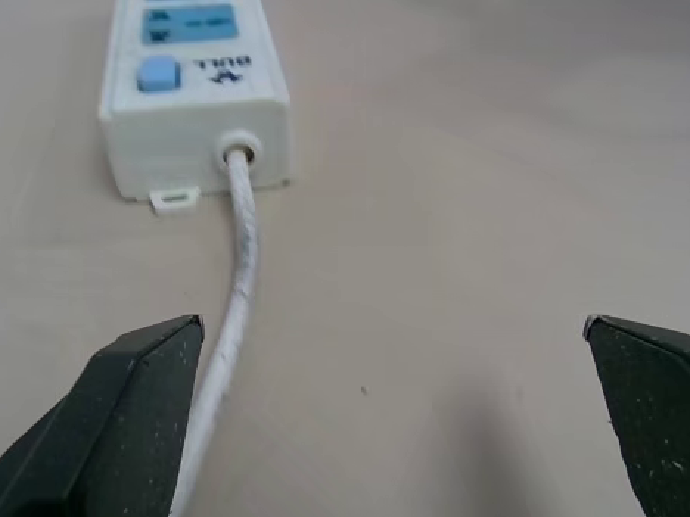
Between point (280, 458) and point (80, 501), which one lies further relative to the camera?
point (280, 458)

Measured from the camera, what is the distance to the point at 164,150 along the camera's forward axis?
17.7cm

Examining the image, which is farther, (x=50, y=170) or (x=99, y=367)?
(x=50, y=170)

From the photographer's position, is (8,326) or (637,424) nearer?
(637,424)

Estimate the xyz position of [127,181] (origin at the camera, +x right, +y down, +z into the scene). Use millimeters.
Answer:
(-68, -24, 183)

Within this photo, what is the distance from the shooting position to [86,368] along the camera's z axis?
7.4 centimetres

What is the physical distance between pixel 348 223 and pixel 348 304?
3.5 cm

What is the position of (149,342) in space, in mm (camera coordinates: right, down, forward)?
(-28, 12, 83)

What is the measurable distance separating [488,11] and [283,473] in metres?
0.278

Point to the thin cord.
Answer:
(246, 270)

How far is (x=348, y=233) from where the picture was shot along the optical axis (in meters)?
0.181

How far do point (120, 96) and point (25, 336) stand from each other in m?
0.075

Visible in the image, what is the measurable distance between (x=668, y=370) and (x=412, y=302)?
8.6cm

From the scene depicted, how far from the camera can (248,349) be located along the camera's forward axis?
0.147 m

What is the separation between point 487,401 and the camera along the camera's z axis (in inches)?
5.42

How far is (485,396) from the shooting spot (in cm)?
13.9

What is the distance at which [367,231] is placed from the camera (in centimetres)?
18.2

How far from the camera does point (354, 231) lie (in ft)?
0.596
